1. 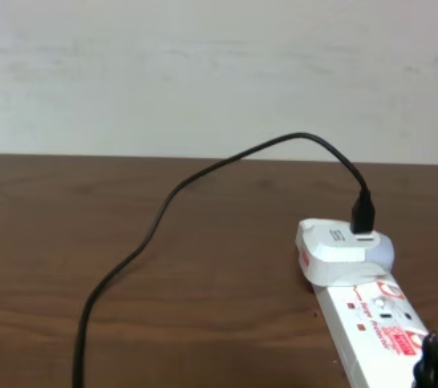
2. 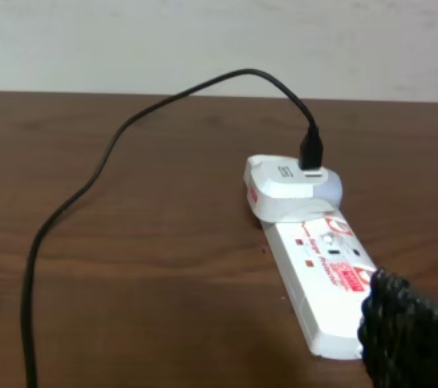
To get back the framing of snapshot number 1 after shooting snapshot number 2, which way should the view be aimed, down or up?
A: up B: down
A

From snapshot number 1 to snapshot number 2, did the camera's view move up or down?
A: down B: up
A

